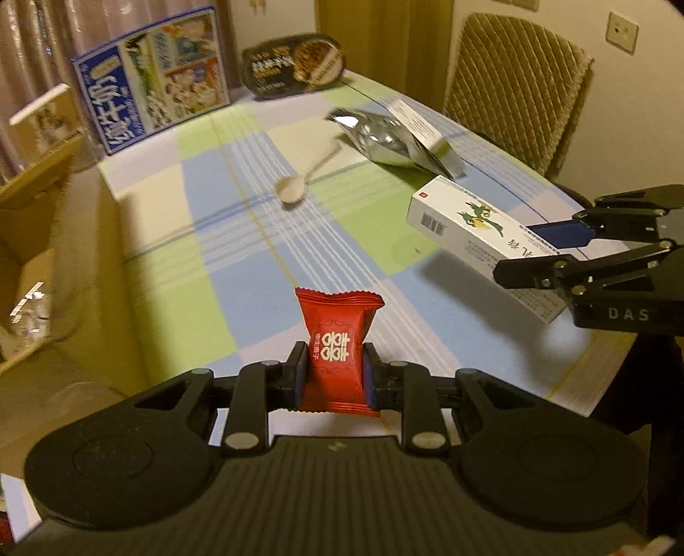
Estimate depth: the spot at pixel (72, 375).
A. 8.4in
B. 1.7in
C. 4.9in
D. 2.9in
C.
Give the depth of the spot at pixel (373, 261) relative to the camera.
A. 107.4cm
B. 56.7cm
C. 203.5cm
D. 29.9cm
D.
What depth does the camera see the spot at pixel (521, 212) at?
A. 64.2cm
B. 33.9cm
B.
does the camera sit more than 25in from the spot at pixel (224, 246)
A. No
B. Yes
A.
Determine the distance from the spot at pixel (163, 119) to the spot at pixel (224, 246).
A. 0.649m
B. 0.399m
B.
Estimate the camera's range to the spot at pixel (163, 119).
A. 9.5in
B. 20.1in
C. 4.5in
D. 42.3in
B.
